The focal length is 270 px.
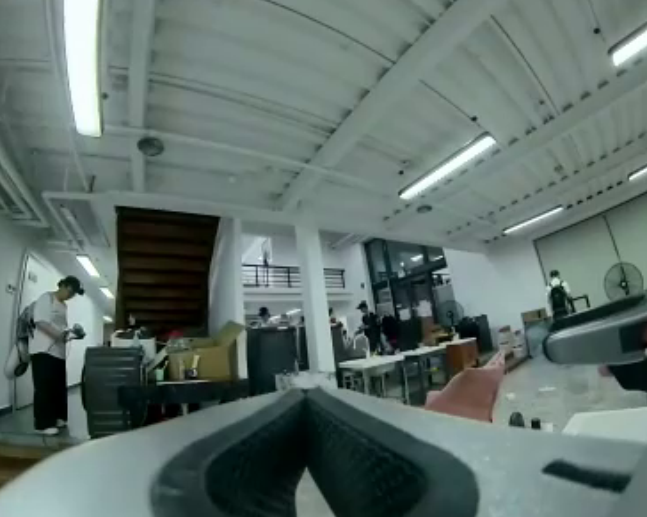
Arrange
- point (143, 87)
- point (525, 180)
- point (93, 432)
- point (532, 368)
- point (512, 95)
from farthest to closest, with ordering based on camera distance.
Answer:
point (532, 368) > point (525, 180) > point (512, 95) > point (93, 432) > point (143, 87)

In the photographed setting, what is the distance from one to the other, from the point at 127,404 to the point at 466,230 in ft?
19.94

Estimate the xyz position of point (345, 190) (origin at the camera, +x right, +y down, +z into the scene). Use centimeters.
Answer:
(30.3, -90.1, 353.3)

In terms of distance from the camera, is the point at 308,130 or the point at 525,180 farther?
the point at 525,180

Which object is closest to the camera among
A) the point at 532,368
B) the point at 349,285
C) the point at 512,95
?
the point at 512,95

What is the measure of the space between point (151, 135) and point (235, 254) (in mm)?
1745

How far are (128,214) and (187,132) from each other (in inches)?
56.67

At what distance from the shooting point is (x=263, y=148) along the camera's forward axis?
2521 millimetres

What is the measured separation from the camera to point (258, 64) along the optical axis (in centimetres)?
163.7

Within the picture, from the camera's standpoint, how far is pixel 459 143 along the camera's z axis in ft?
9.18

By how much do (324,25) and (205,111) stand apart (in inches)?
45.40

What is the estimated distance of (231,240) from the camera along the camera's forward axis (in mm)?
3294

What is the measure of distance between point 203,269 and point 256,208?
1340 millimetres

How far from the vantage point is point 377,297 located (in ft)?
21.66

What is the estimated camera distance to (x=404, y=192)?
3063mm

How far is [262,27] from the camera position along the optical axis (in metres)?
1.37

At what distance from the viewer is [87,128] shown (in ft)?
4.40

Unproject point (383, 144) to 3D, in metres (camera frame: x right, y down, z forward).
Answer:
(0.647, -1.207, 2.728)

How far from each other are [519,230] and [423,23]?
5.55 m

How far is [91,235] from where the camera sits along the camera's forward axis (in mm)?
3063

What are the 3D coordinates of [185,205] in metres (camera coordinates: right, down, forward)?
(-1.537, -0.602, 2.749)

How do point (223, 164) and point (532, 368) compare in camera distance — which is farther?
point (532, 368)

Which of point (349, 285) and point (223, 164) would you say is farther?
point (349, 285)
